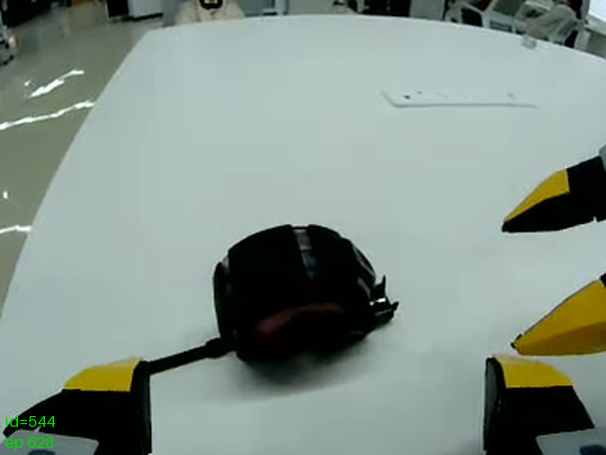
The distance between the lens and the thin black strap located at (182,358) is 8.2 in.
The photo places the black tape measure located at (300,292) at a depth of 6.2 in.
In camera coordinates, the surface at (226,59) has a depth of 22.9 in.
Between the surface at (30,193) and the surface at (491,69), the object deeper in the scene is the surface at (30,193).
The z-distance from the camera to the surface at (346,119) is 16.6 in.
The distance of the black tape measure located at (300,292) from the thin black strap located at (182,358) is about 4.3 in.
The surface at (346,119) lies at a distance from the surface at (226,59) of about 12.0 in.
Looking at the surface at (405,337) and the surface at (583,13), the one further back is the surface at (583,13).
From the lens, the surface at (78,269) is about 10.0 in away.
